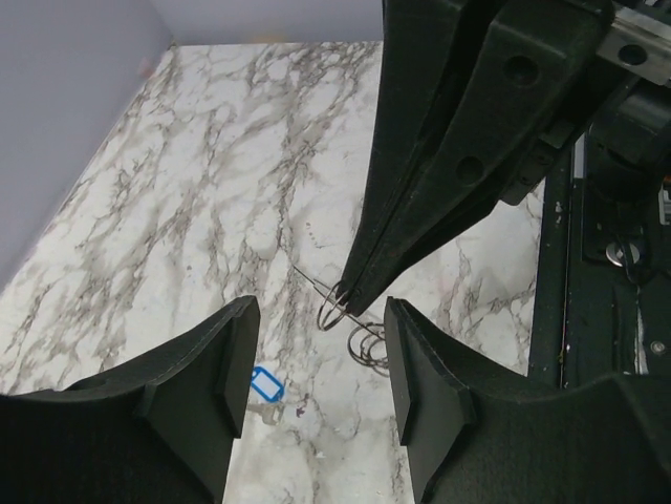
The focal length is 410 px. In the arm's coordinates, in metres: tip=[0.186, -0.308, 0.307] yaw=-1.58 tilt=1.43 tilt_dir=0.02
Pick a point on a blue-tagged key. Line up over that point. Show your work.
Blue-tagged key: at (264, 382)
Going straight down, the gripper lands at: (403, 433)
Offset right in the image ≈ -0.143 m
Offset up in the image ≈ 0.056 m
Image right, in the arm's axes = (cos(yaw), sin(yaw)) = (cos(-1.58), sin(-1.58)) = (-0.009, -1.000)
Image up, in the arm's axes = (-sin(yaw), cos(yaw)) = (1.000, -0.009)
Move = offset right · image right + offset up · image up = -0.143 · (-0.009, -1.000) + 0.056 · (1.000, -0.009) = (0.057, 0.142) m
Goal = tip + move = (0.186, -0.308) + (0.057, 0.142) = (0.243, -0.166) m
Distance to move = √(0.057² + 0.142²) = 0.153 m
Lined up to begin with (within 0.02 m)? 0.153 ≥ 0.02, so no
